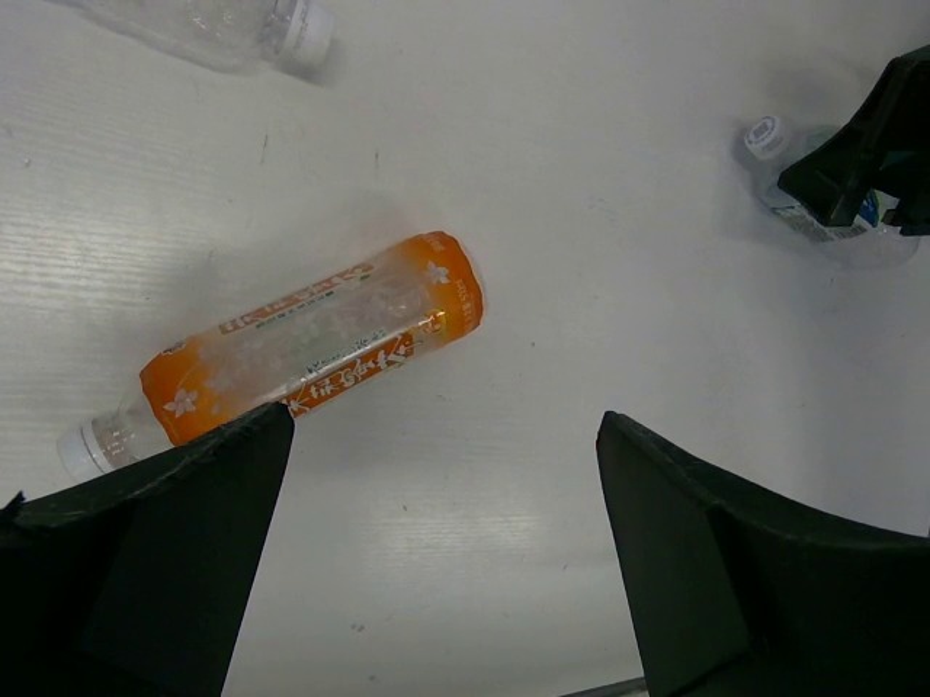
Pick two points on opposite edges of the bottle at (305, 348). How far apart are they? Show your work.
Real size ≈ 21.4 cm
Edges: (61, 458), (473, 274)
Size in pixels = √((473 - 61)² + (458 - 274)²) = 451 px
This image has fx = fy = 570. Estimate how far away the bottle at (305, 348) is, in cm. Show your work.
Depth = focal length · real size / size in pixels = 570 · 21.4 / 451 = 27.0 cm
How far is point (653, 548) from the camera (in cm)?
10.9
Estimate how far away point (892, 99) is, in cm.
32.5
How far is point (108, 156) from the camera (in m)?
0.28
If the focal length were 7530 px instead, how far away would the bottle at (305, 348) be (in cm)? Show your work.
Depth = focal length · real size / size in pixels = 7530 · 21.4 / 451 = 357.3 cm
